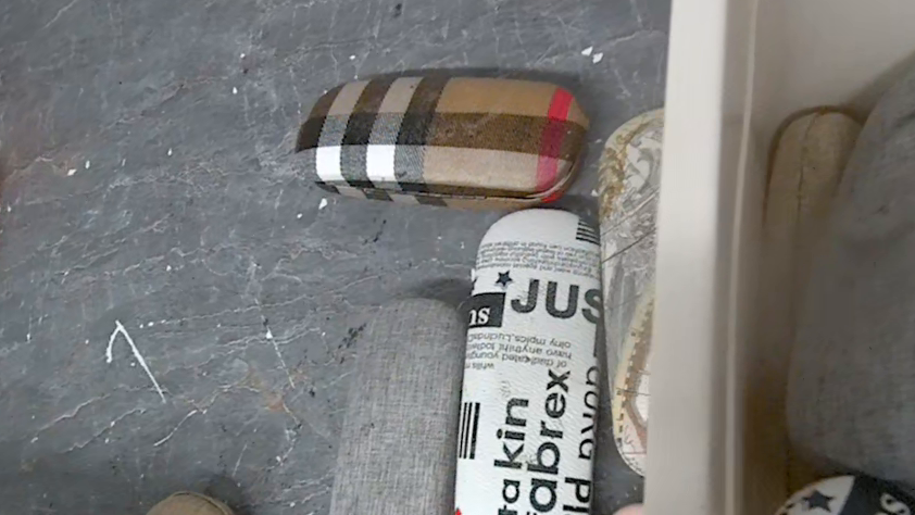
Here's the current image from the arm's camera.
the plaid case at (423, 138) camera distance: 36.6 centimeters
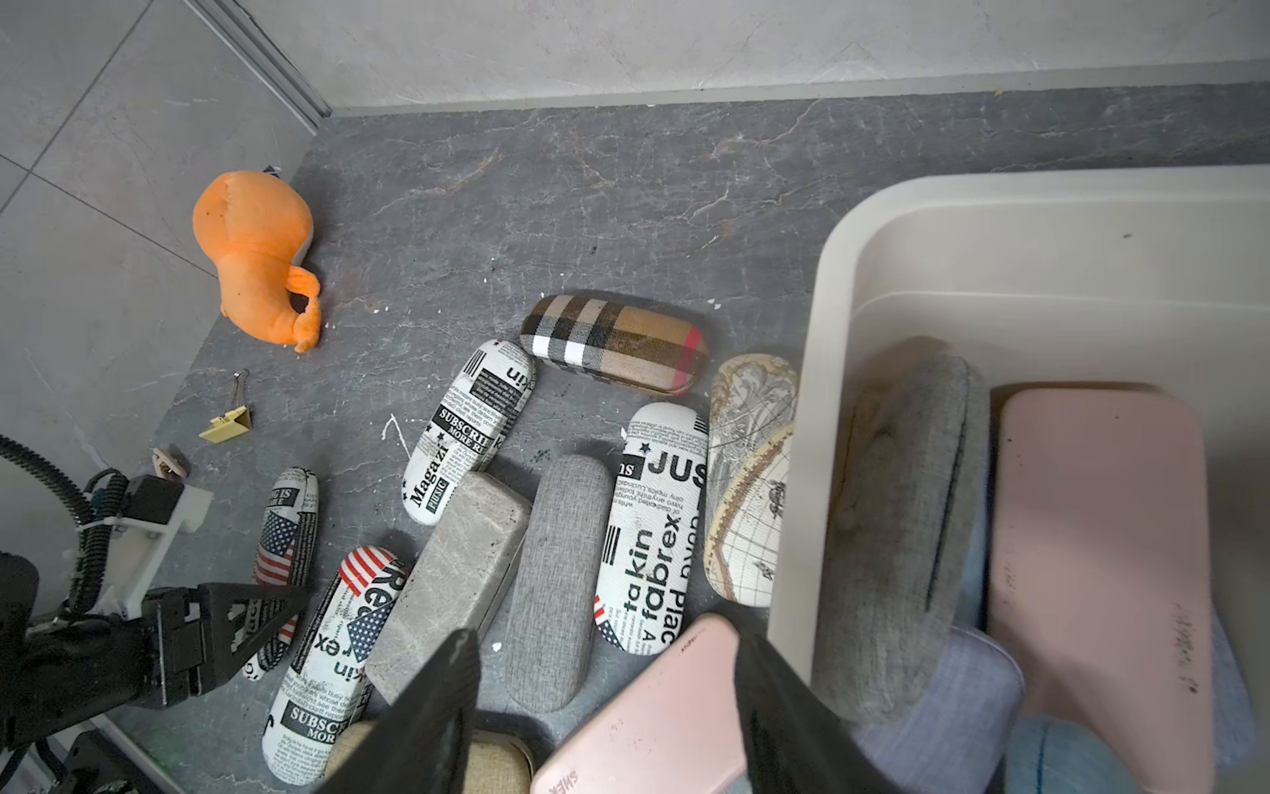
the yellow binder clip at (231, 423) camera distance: 48.8 centimeters
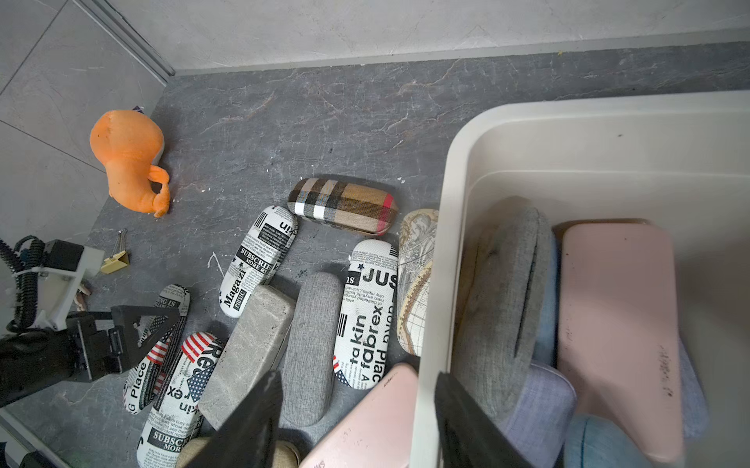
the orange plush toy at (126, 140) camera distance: 48.6 centimeters
